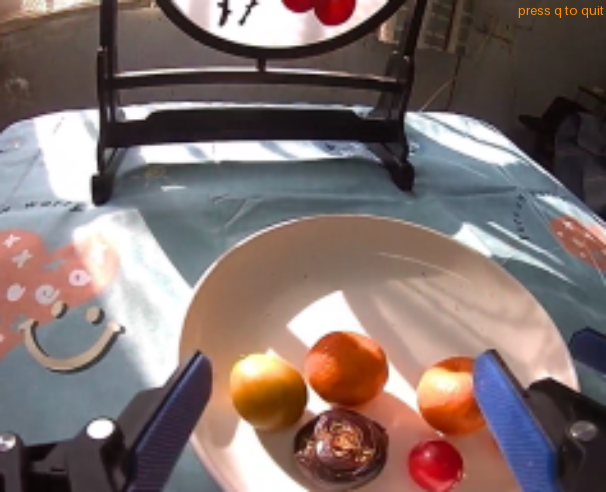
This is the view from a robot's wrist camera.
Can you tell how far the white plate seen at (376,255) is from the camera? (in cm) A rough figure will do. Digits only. 30
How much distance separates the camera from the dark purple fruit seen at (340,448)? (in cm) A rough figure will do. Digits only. 16
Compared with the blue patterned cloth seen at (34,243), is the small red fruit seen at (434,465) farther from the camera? no
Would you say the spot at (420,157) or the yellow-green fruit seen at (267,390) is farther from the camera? spot at (420,157)
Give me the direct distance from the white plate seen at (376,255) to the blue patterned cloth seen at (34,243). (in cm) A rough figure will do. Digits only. 30
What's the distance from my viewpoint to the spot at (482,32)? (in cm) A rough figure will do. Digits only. 96
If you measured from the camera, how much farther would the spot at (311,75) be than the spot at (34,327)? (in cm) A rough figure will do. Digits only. 18
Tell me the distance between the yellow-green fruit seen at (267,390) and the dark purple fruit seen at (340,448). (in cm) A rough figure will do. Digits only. 4
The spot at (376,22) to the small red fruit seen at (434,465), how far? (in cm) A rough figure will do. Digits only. 40
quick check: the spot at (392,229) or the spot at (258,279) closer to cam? spot at (258,279)
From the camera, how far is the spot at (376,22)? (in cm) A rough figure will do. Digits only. 34
